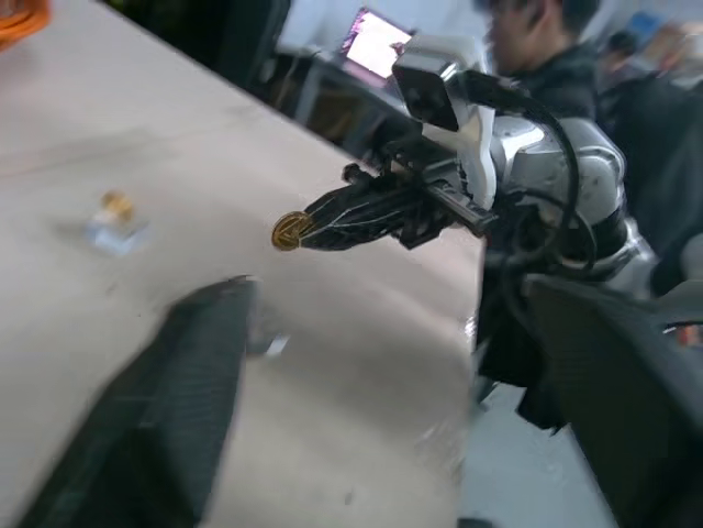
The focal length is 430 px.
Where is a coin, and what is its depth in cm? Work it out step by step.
Pixel: (288, 231)
Edges: (279, 250), (298, 211)
Span in the image = √((298 - 279)² + (250 - 211)²) = 43 px
Actual span ≈ 3.0 cm
Distance from the camera = focal length · actual span / span in the image = 430 · 3.0 / 43 = 30.0 cm
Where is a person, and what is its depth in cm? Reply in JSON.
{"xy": [548, 55], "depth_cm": 92.4}
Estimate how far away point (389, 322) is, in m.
0.382
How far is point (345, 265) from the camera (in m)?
0.424
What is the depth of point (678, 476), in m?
0.060
